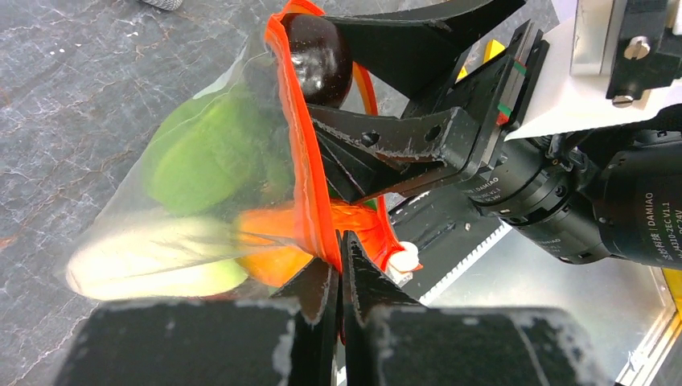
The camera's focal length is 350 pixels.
Operator: Between pixel (71, 146) and pixel (101, 94), what's the distance (centimeters)?
Robot: 5.3 centimeters
Operator: Report the point-to-point distance between pixel (342, 159) and pixel (425, 223). Measure in centimeters.
Robot: 29.5 centimeters
Operator: depth of pixel (390, 39)
Measure in centimeters.
Robot: 20.0 centimeters
Operator: Estimate how far from the lens pixel (425, 223) is. Measure in centimeters.
Robot: 45.7 centimeters
Operator: Relative to the camera, is pixel (504, 77) nearer than pixel (342, 159)?
Robot: Yes
